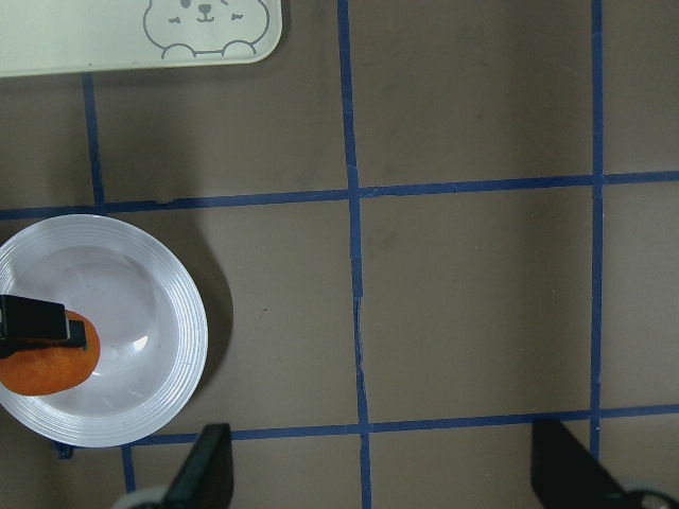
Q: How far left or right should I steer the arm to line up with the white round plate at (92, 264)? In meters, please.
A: My estimate is 0.251 m left.
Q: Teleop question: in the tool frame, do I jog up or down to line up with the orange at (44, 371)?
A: In gripper coordinates, pointing straight at the orange at (44, 371) requires the gripper to move down.
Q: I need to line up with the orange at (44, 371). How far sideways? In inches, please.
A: Looks like 9.8 in left.
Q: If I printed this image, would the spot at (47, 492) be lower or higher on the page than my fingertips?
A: The spot at (47, 492) is lower in the image.
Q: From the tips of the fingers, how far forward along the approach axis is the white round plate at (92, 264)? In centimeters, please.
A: The white round plate at (92, 264) is 31.4 cm ahead.
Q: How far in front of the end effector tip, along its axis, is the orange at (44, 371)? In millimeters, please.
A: It's 222 mm.
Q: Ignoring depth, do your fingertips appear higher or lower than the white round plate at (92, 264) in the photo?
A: In the photo, the fingertips appear lower than the white round plate at (92, 264).
